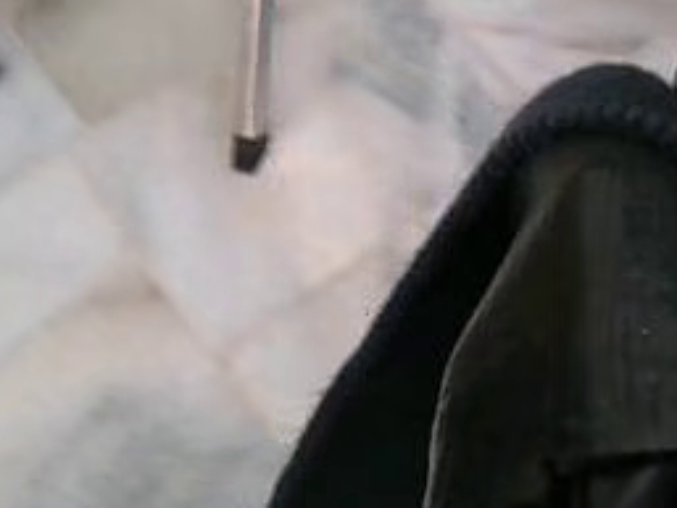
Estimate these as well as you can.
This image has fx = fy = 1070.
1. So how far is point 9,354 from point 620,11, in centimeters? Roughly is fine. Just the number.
62
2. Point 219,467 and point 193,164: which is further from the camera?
point 193,164
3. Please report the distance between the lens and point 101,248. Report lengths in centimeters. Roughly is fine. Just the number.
96
